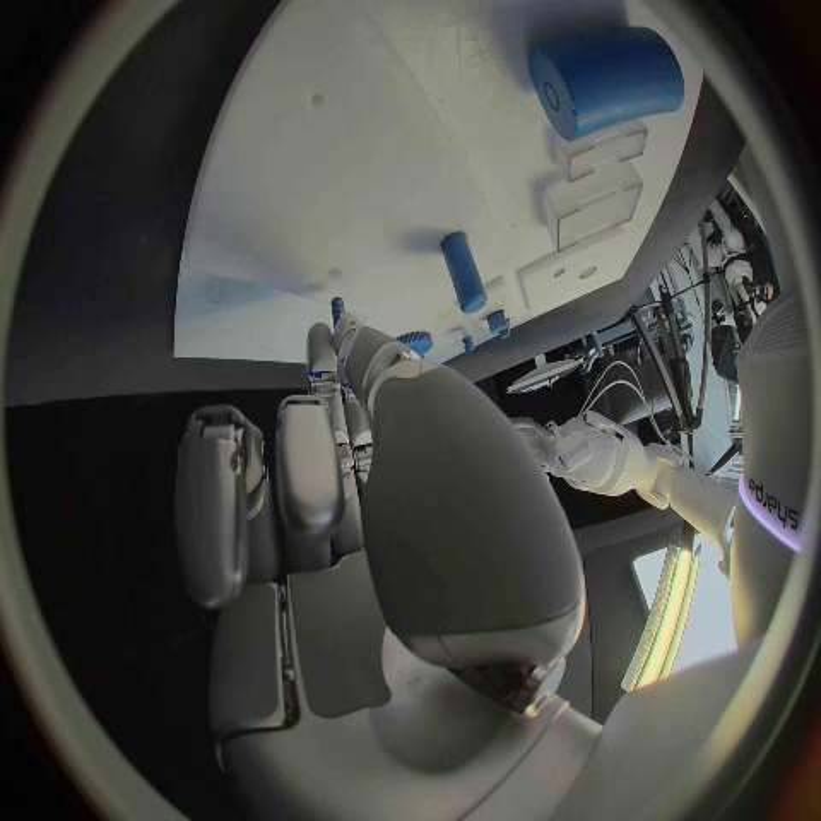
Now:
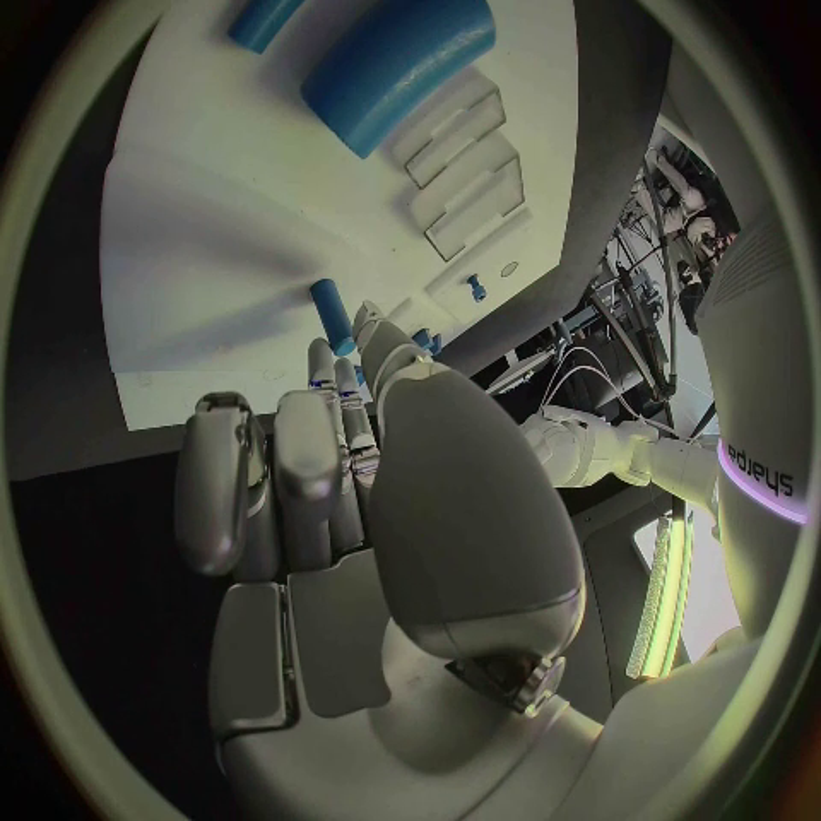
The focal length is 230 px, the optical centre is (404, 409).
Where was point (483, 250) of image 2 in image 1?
[579, 250]
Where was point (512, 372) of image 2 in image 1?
[538, 373]
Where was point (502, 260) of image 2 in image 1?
[587, 263]
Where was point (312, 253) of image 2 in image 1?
[458, 203]
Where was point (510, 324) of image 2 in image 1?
[562, 324]
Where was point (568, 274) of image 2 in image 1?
[624, 289]
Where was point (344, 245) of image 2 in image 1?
[483, 205]
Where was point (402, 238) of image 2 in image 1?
[526, 218]
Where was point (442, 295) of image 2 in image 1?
[531, 281]
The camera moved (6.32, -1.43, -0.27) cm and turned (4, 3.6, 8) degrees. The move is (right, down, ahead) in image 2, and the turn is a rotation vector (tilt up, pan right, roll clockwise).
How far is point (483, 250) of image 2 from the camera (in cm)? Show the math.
Match in image 1: (579, 250)
Lens distortion: too large to triangulate
Depth ~ 17.7 cm
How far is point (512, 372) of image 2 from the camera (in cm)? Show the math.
Match in image 1: (538, 373)
Lens distortion: too large to triangulate
Depth ~ 159.2 cm
